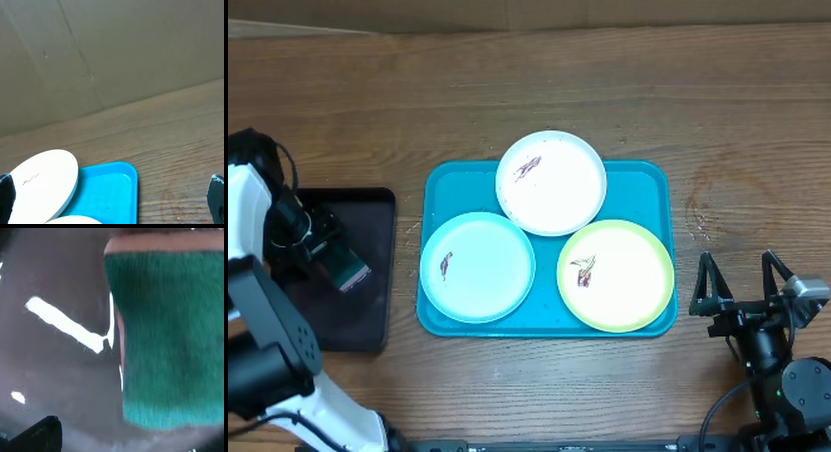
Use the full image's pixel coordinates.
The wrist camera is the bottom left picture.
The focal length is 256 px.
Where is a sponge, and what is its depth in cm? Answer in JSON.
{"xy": [178, 331], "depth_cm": 10.7}
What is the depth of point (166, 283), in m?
0.097
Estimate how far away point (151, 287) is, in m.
0.098
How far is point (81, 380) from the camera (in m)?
0.155
